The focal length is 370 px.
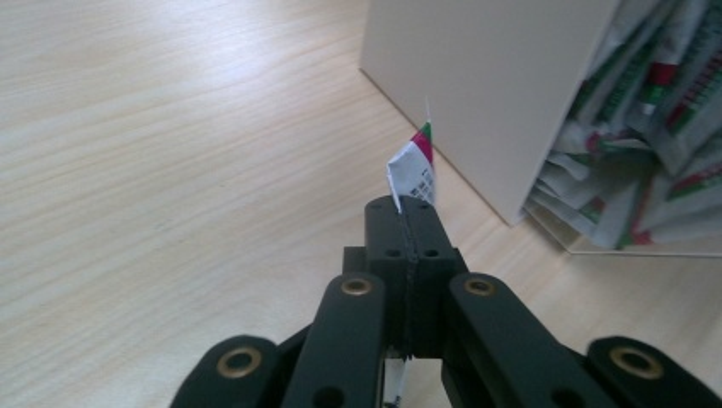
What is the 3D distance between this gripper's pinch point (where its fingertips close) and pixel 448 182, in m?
0.08

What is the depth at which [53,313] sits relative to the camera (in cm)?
12.3

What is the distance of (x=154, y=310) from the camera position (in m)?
0.13

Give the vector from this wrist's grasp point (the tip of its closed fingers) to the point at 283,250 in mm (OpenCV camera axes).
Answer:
(-41, 13, 37)

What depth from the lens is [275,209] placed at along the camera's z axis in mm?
158

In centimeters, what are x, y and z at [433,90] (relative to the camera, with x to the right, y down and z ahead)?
(3.5, -5.3, 17.4)

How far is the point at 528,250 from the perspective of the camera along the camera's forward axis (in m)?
0.17

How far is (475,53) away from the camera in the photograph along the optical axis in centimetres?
14.6

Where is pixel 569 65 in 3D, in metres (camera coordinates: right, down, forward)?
(0.068, -0.045, 0.119)

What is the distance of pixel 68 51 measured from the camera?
0.600ft

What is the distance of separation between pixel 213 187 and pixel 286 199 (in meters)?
0.03

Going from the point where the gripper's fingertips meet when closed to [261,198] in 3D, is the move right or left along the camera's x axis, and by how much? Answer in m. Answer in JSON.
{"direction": "left", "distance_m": 0.053}

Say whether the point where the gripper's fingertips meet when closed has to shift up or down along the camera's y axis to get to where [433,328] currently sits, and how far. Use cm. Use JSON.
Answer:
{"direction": "down", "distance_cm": 2.1}

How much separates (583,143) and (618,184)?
2.9cm

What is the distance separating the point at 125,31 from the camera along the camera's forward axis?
19.8 centimetres

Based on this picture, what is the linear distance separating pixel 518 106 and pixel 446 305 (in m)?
0.10

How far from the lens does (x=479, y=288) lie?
73 millimetres

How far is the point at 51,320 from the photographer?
122 mm

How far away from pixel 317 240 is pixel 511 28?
4.25 inches

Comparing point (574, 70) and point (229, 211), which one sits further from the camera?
point (229, 211)

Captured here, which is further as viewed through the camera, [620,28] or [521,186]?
[521,186]

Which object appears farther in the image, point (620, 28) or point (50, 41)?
point (50, 41)

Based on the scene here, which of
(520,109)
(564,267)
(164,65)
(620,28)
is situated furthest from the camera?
(164,65)

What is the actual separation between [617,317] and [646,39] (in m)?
0.11

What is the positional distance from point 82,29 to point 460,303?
234 millimetres

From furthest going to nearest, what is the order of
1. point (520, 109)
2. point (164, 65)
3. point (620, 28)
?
point (164, 65) → point (520, 109) → point (620, 28)

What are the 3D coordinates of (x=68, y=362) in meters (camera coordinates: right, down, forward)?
(-0.093, 0.051, 0.117)
